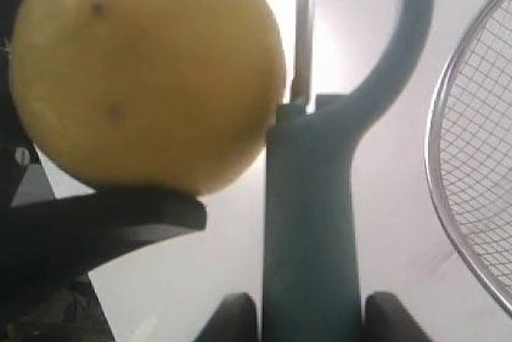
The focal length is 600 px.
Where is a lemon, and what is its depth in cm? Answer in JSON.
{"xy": [147, 74], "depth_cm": 11.1}
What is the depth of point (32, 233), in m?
0.125
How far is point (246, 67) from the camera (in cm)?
12.1
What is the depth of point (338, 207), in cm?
10.9
